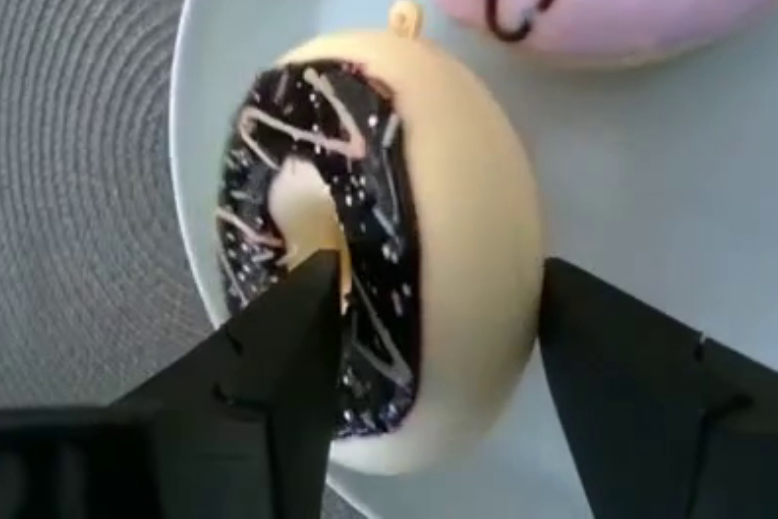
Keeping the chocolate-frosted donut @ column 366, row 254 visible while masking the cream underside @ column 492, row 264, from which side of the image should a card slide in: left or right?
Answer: right
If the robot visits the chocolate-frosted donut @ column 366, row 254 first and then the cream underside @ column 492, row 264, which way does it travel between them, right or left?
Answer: right
